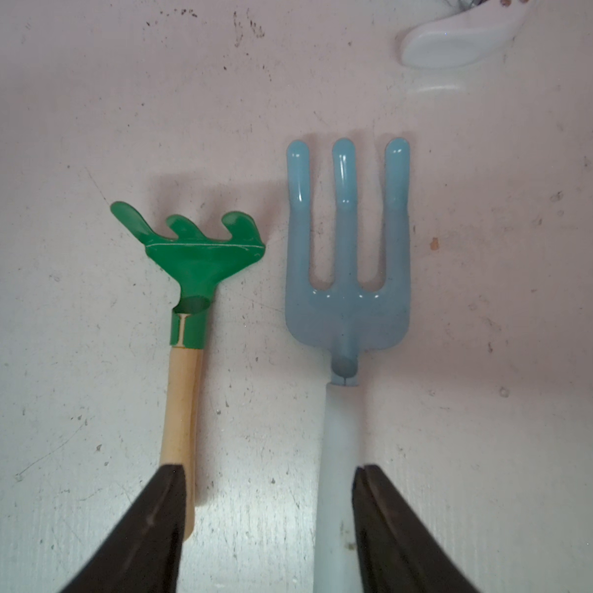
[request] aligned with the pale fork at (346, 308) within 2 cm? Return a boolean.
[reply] False
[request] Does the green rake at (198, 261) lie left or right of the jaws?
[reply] Left.
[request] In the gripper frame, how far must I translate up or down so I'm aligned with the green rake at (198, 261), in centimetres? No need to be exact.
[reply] 2 cm up.
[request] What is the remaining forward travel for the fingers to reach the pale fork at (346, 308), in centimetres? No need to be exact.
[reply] 9 cm.
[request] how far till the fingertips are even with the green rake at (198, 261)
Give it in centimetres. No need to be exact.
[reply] 11 cm.
